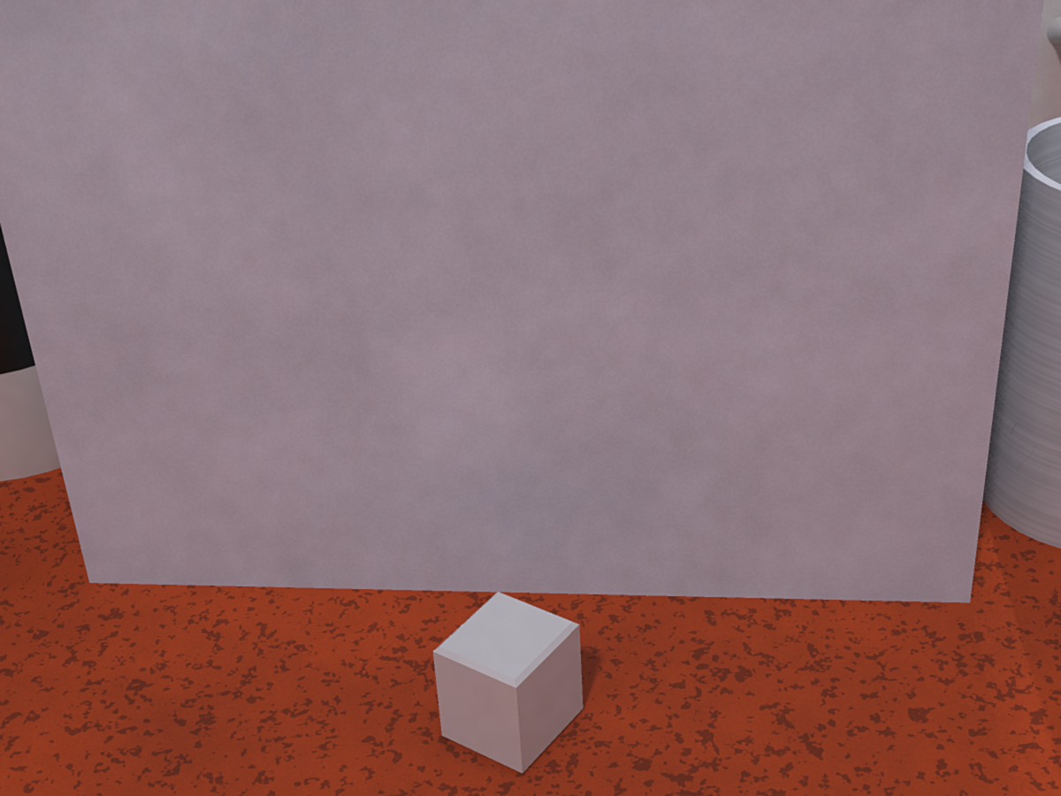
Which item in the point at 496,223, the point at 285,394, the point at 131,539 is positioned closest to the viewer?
the point at 496,223

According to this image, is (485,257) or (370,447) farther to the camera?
(370,447)

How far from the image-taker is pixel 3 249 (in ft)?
1.600

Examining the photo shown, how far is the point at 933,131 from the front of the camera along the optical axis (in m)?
0.375

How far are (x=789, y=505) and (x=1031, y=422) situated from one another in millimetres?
79

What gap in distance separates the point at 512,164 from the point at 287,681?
15.6 cm

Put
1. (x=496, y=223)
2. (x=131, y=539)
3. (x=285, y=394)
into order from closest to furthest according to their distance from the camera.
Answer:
(x=496, y=223) < (x=285, y=394) < (x=131, y=539)

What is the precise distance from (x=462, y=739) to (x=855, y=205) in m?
0.168

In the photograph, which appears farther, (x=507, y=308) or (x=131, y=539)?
(x=131, y=539)

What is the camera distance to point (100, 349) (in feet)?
1.414

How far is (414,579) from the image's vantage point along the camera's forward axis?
1.518 feet

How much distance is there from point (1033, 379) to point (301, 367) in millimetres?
207

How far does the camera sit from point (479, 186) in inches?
15.52

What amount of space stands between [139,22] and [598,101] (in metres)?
0.113

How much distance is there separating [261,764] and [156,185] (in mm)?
152

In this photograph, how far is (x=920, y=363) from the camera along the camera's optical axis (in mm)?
408

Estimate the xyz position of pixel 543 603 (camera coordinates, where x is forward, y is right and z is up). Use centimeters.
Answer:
(45.7, 0.4, -6.0)

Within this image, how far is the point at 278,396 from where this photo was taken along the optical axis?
1.422 feet

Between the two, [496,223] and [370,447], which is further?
[370,447]

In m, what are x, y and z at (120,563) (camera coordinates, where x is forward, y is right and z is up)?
(0.471, -0.123, -0.050)

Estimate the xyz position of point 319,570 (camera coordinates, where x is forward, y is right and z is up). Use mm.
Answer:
(465, -62, -51)

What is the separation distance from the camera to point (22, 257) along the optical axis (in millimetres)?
418

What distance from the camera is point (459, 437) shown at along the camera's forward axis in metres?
0.435
